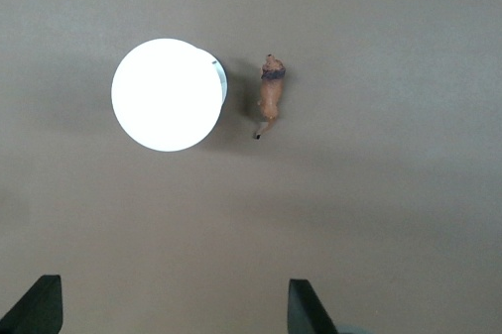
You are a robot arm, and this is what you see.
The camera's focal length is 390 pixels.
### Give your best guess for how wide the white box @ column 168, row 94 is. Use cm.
11.5 cm

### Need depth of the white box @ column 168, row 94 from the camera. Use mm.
396 mm

